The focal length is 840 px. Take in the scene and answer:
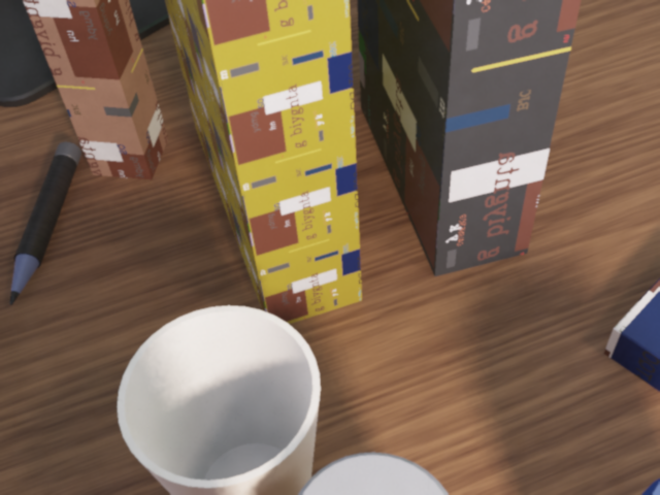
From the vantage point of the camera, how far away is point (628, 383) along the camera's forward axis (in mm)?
471

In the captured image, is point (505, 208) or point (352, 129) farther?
point (505, 208)

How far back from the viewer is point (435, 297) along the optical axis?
0.514 meters

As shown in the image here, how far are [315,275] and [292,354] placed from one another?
0.106m

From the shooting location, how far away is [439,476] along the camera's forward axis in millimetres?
443

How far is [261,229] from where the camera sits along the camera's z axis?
0.433 m

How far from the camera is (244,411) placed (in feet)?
1.425

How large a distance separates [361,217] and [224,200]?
0.091m

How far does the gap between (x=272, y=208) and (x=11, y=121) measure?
12.18 inches

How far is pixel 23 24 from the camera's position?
27.32 inches

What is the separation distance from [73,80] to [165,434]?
24.6cm

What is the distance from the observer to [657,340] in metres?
0.454

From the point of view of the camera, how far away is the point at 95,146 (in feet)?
1.870

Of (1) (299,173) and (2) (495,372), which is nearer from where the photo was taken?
(1) (299,173)

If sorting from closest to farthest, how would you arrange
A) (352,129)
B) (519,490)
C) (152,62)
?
(352,129)
(519,490)
(152,62)

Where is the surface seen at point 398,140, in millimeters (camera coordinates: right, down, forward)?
(43, -68, 530)

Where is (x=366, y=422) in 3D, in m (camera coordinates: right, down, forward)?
(0.020, 0.097, 0.464)

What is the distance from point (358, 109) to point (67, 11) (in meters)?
0.225

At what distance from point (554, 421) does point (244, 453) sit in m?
0.170

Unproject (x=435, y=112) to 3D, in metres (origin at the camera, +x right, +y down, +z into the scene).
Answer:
(0.055, -0.070, 0.434)

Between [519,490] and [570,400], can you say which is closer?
[519,490]

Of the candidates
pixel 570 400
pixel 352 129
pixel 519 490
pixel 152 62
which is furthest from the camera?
pixel 152 62

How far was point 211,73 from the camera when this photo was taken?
0.372 m
